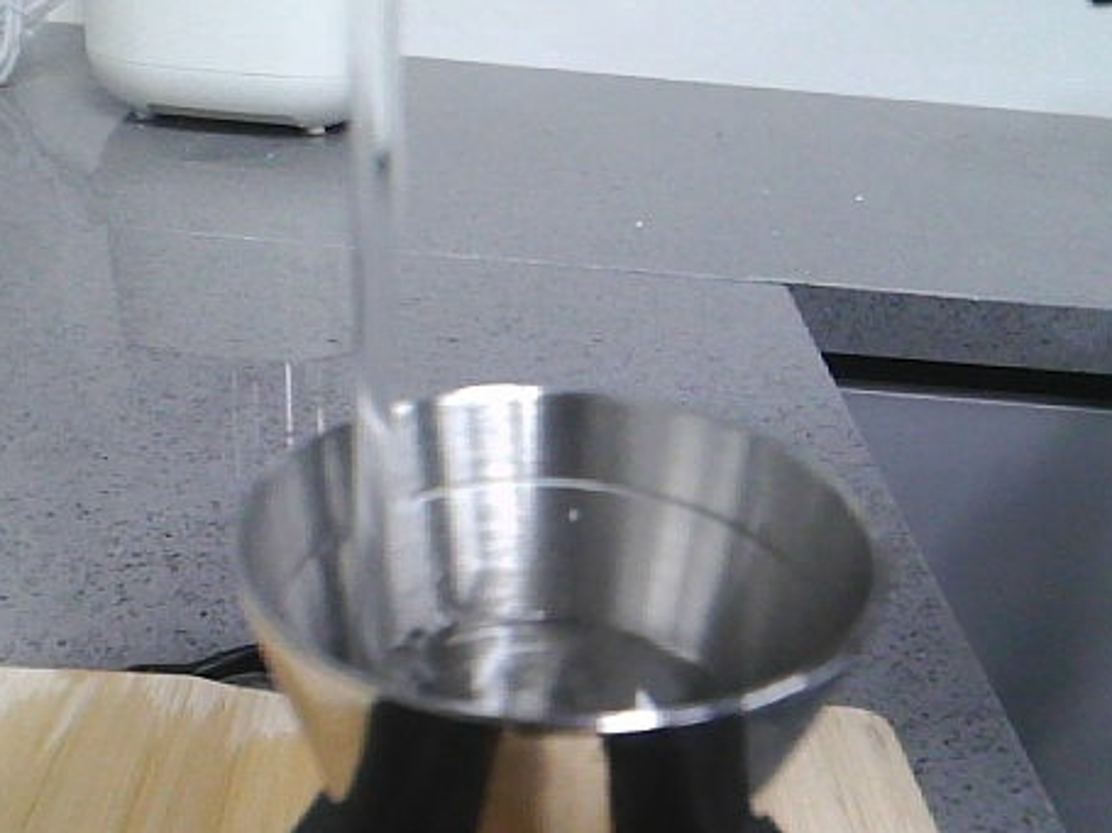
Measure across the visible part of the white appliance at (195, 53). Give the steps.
True span ~ 17.6 cm
Edge pixels: (89, 53), (345, 53)
Apparent span = 345 - 89 = 256 px
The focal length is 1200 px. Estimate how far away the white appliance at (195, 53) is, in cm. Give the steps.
Depth = focal length * true span / apparent span = 1200 * 17.6 / 256 = 82.5 cm
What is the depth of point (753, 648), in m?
0.104
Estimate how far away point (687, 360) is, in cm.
56.3
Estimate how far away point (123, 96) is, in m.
0.842
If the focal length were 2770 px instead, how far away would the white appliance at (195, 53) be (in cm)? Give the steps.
Depth = focal length * true span / apparent span = 2770 * 17.6 / 256 = 190.4 cm
